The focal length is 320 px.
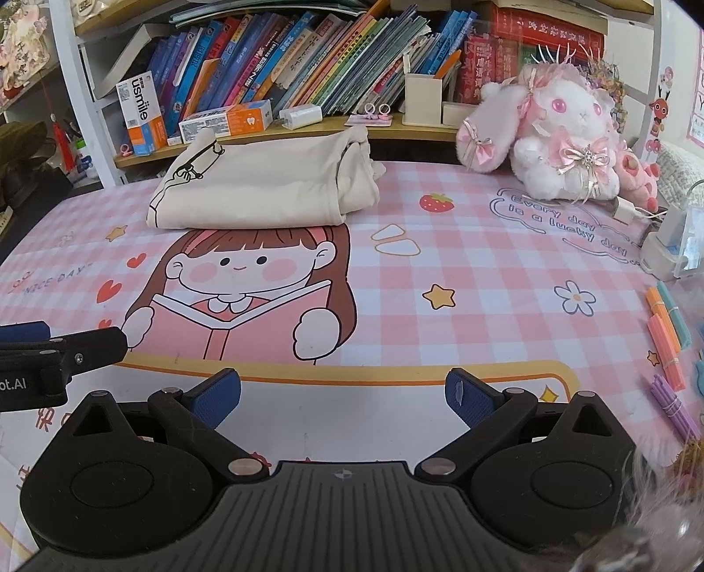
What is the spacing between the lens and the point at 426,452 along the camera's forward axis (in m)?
0.163

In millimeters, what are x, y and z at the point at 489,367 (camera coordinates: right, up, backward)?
(98, -49, -196)

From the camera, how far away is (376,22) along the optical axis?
0.351m

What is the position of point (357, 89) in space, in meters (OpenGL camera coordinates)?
(0.026, 0.304, -0.425)

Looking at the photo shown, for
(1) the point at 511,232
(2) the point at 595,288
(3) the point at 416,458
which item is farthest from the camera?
(1) the point at 511,232

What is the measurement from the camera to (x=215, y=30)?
363mm

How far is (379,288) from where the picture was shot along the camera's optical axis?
0.254 m

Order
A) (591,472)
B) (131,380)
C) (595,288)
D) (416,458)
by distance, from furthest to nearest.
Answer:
(595,288) > (131,380) > (416,458) > (591,472)

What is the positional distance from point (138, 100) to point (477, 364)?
22.71 inches

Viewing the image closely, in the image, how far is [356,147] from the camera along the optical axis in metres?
0.329

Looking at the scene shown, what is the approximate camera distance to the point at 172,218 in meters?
0.314

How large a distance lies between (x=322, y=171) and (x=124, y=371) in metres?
0.264

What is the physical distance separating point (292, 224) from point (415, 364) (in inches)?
7.02

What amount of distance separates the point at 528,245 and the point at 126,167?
665 mm

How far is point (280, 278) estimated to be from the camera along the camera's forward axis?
269 millimetres

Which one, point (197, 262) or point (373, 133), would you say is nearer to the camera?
point (197, 262)

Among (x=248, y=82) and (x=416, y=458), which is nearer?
(x=416, y=458)

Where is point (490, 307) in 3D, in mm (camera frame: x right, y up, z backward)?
(114, -11, -231)

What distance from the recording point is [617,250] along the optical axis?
0.267 m

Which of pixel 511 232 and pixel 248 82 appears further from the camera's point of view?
pixel 248 82

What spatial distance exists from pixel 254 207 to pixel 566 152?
0.353 meters

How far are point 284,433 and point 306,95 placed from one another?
1.546 ft

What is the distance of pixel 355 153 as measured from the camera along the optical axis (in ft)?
1.049
